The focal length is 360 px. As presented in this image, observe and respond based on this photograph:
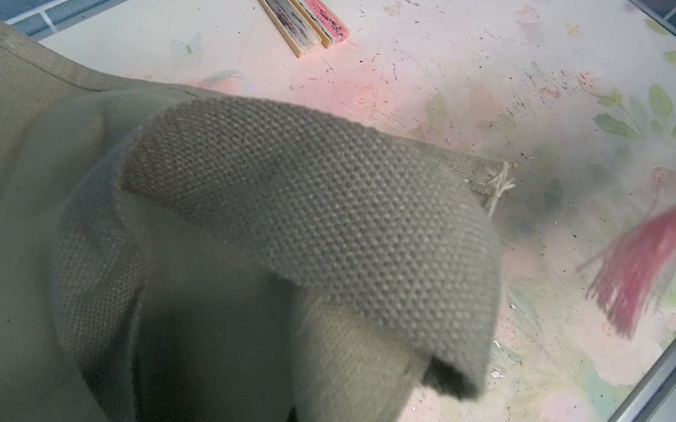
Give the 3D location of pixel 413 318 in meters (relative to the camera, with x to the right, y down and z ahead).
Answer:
(0.012, 0.016, 0.058)

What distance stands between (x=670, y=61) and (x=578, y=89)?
0.16m

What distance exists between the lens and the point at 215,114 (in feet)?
0.22

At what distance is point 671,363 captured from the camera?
390 mm

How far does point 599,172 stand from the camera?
18.05 inches

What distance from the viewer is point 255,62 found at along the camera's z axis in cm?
45.2

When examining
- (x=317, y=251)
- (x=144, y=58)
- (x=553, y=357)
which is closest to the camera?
(x=317, y=251)

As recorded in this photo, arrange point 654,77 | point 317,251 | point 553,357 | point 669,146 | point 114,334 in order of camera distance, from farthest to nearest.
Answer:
point 654,77, point 669,146, point 553,357, point 114,334, point 317,251

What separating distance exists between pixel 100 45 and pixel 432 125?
0.43 m

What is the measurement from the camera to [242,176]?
0.07 m

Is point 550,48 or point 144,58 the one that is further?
point 550,48

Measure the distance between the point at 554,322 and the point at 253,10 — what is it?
19.89 inches

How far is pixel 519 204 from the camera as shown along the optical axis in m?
0.43

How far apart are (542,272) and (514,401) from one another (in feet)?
0.42

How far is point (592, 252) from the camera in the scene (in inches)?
16.54

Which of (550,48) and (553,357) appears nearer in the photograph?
(553,357)

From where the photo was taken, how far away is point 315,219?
60 mm

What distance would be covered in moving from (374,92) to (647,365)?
1.294ft

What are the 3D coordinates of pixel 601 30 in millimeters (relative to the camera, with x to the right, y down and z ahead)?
(376, -245, 543)

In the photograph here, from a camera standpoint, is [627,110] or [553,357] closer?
[553,357]

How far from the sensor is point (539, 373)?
36.8cm

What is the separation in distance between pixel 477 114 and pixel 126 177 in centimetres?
46.2

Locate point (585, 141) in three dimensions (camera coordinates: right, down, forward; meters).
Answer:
(0.307, -0.081, 0.472)
